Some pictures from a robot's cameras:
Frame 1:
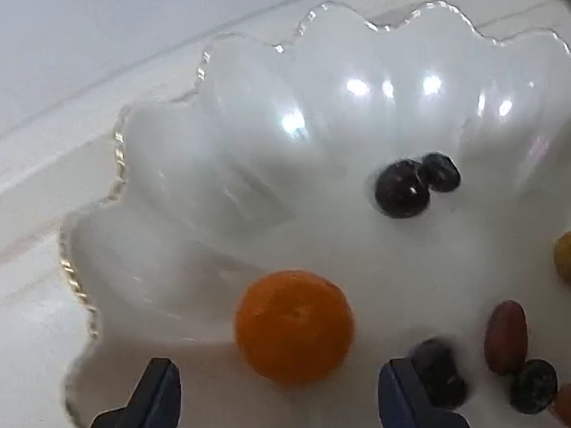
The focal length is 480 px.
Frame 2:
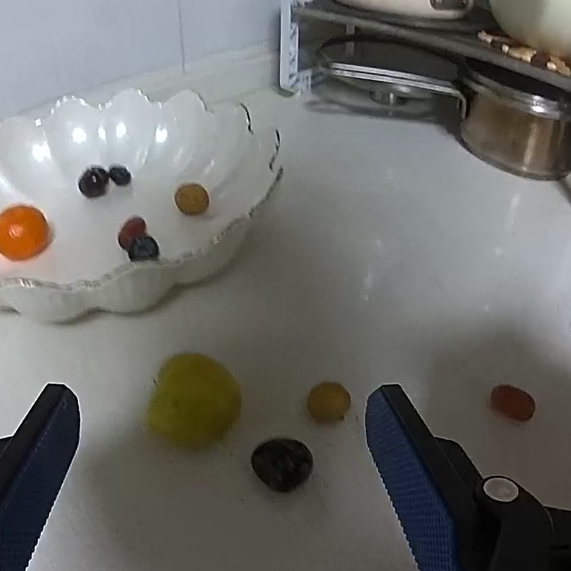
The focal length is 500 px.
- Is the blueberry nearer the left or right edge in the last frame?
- left
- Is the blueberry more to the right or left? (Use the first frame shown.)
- right
